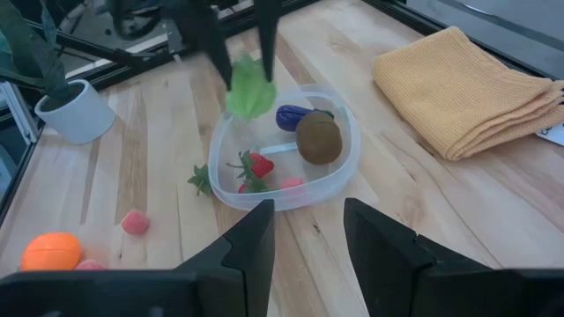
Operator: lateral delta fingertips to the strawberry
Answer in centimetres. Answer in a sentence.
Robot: The lateral offset of the strawberry from the gripper fingertips is 11.1cm to the left.
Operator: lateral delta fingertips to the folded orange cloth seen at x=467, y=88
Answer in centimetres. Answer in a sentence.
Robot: The lateral offset of the folded orange cloth from the gripper fingertips is 20.5cm to the right.
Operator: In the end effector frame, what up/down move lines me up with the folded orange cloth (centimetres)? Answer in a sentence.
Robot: In the end effector frame, the vertical misalignment between the approach axis and the folded orange cloth is 1.8cm up.
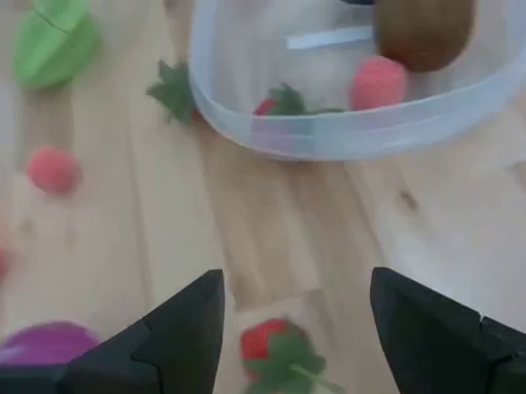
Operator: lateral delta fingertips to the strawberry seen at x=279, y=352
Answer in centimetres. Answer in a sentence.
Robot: The lateral offset of the strawberry seen at x=279, y=352 from the gripper fingertips is 0.4cm to the left.
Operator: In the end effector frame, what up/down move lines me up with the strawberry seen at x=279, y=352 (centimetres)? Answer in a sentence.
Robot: In the end effector frame, the vertical misalignment between the approach axis and the strawberry seen at x=279, y=352 is 4.8cm down.
